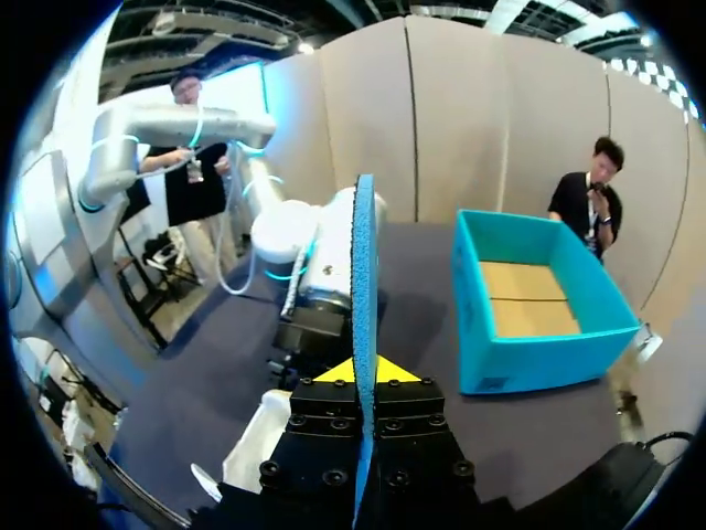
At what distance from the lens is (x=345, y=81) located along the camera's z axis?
1229 millimetres

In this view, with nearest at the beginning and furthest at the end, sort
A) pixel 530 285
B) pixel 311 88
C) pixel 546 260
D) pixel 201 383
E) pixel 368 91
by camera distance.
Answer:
1. pixel 201 383
2. pixel 530 285
3. pixel 546 260
4. pixel 368 91
5. pixel 311 88

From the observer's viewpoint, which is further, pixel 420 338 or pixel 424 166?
pixel 424 166

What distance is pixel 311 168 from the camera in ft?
5.936

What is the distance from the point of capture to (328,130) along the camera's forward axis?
1612 mm

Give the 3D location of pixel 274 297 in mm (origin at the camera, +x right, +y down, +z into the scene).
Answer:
(-224, 62, 520)

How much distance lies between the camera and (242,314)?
480mm

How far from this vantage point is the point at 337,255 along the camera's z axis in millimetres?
306

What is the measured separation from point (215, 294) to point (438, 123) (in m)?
1.447

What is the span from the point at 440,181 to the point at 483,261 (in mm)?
1037

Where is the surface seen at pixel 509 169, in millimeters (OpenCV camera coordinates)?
(981, -710, 1294)

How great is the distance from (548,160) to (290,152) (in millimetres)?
2001

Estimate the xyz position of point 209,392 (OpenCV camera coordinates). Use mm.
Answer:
(-293, 223, 310)

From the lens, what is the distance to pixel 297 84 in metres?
1.341

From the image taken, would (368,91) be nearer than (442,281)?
No

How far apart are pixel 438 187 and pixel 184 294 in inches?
98.23

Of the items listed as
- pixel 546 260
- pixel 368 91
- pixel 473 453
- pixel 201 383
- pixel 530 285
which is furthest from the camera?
pixel 368 91

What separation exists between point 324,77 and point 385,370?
6.398 feet

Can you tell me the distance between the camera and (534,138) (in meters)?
1.058

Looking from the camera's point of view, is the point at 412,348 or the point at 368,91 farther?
the point at 368,91

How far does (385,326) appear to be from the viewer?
428 millimetres

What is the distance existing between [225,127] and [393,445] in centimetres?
61.8

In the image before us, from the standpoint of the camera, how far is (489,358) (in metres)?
0.231
